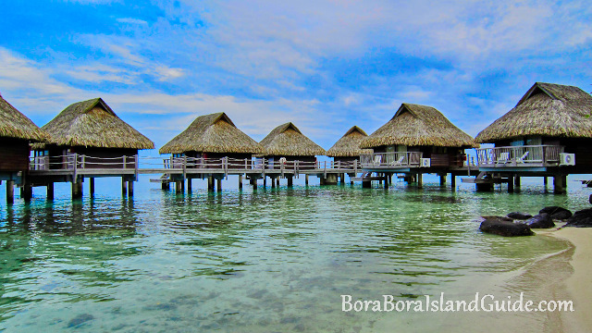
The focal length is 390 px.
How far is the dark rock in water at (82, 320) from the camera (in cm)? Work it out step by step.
Opposite edges: (67, 326), (91, 314)
Physical size ~ 33.9 cm
Apparent size = sqrt((91 - 67)**2 + (326 - 314)**2) = 27 px
Depth = focal length * physical size / apparent size = 390 * 33.9 / 27 = 489.7 cm
